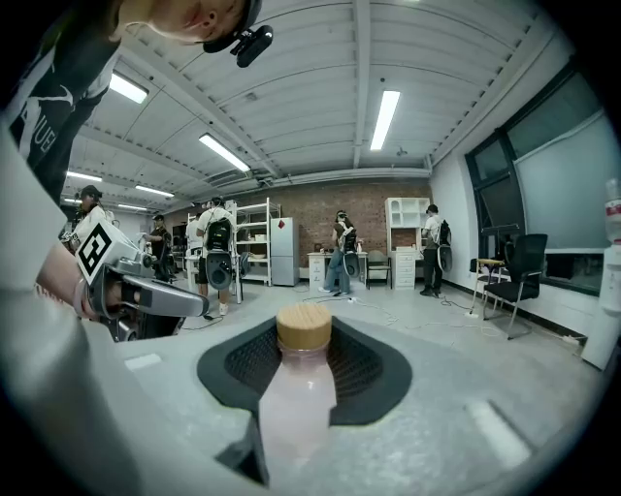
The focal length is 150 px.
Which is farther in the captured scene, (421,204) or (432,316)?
(421,204)

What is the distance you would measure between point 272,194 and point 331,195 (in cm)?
159.7

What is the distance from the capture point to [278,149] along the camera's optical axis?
2.67 metres

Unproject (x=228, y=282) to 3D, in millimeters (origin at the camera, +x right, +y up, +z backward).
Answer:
(-970, -452, -1637)

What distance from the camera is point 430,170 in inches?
99.19

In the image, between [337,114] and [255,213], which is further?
[255,213]

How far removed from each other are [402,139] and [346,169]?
155.9 cm

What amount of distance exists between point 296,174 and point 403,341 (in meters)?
4.12

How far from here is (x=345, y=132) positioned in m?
2.16

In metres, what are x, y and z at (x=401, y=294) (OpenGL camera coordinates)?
(1.638, -0.866, -2.297)

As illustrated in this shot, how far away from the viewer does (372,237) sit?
10.624 feet

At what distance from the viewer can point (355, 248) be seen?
2517 millimetres

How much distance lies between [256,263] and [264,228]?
0.95 meters

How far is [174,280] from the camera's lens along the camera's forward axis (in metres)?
3.19

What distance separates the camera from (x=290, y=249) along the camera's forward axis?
3088 mm

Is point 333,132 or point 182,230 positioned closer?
point 333,132

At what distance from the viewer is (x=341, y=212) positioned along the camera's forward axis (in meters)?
2.62

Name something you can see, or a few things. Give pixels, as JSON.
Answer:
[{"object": "container", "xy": [299, 387]}]
